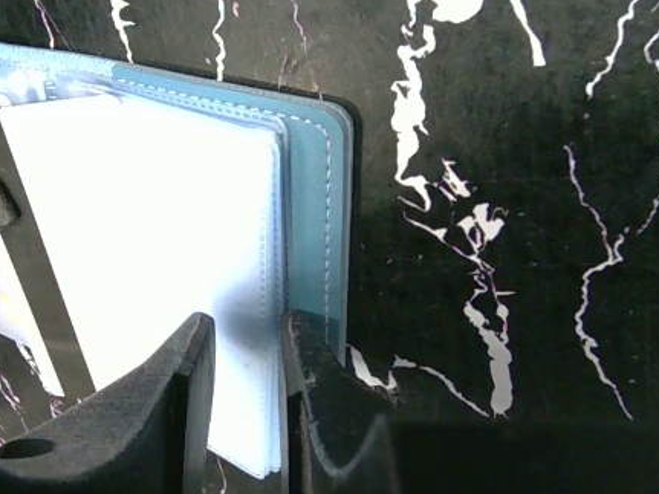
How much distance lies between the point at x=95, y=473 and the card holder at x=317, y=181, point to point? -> roughly 81 mm
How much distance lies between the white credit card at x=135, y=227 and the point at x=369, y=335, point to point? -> roughly 60 mm
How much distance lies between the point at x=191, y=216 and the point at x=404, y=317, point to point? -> roughly 51 mm
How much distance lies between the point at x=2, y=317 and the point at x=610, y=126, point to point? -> roughly 192 mm
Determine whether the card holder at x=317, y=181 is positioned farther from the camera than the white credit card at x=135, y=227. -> No.
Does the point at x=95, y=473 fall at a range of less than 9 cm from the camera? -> Yes.
